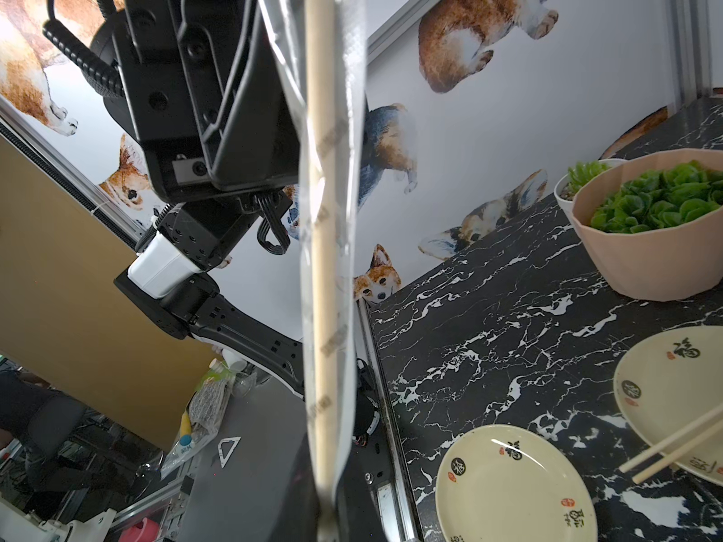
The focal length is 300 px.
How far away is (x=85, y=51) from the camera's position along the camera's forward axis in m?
0.14

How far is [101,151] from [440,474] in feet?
2.45

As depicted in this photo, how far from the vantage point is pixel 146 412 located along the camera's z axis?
3.371 ft

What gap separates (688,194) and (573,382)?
0.707ft

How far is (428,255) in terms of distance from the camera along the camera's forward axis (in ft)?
2.43

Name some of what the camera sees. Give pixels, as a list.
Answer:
- sleeve [325,281]

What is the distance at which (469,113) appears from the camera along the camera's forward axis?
0.60 metres

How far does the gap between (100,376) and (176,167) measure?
1.19 metres

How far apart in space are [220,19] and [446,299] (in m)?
0.57

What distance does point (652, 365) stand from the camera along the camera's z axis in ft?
1.17

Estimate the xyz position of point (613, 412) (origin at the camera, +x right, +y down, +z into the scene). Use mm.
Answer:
(267, 141, 353)

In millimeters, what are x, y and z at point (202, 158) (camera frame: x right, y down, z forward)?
(-66, -44, 120)

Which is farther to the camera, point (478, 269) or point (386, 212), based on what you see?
point (386, 212)

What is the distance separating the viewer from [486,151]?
0.64m

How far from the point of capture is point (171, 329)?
1.276 feet

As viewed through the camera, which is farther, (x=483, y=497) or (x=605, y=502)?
(x=483, y=497)

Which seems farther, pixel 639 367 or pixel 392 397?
pixel 392 397

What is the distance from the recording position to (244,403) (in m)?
0.75
